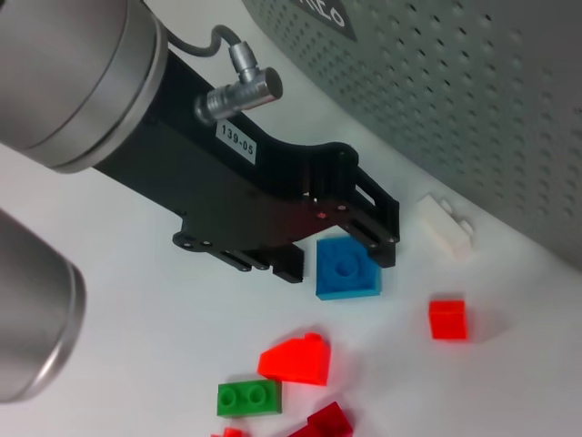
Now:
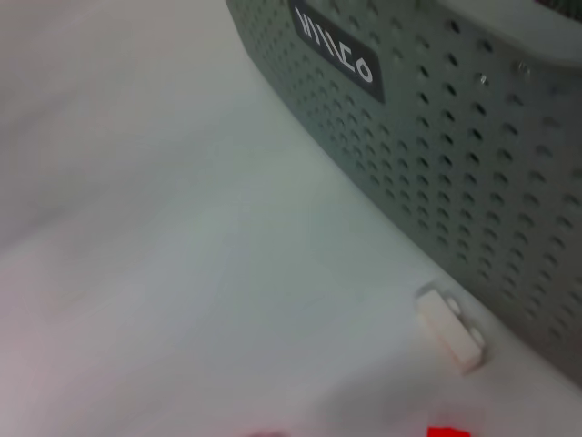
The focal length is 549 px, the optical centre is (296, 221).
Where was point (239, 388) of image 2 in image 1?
[280, 296]
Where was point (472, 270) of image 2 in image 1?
[453, 171]
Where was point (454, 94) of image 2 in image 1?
[397, 22]
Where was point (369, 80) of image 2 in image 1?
[342, 25]
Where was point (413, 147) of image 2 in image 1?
[385, 74]
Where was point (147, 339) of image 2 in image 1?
[202, 270]
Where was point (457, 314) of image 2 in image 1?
[450, 212]
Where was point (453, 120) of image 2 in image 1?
[403, 44]
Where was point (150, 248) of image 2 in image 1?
hidden
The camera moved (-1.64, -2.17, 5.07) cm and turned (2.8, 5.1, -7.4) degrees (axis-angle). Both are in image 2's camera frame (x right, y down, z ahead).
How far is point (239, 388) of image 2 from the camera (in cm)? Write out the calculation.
Match in image 1: (280, 296)
Lens distortion: small
Corrected for the turn = (280, 296) rotated by (-2.8, -5.1, 7.4) degrees = (219, 318)
Disparity in y = 318 - 388 = -70 px
Pixels from centre = 318 - 221 = 97 px
Depth = (focal length · move down - pixels from centre · move ahead) / disparity = (549 · (-2.17) - 97 · 5.07) / (-70) = (-1191.33 - 491.79) / (-70) = -1683.12 / (-70) = 24.0 cm
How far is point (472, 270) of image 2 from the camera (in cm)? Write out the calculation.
Match in image 1: (453, 171)
Lens distortion: small
Corrected for the turn = (453, 171) rotated by (-2.8, -5.1, 7.4) degrees = (404, 216)
Disparity in x = 404 - 472 = -68 px
Pixels from centre = 404 - 296 = 108 px
Depth = (focal length · move right - pixels from centre · move ahead) / disparity = (549 · (-1.64) - 108 · 5.07) / (-68) = (-900.36 - 547.56) / (-68) = -1447.92 / (-68) = 21.3 cm
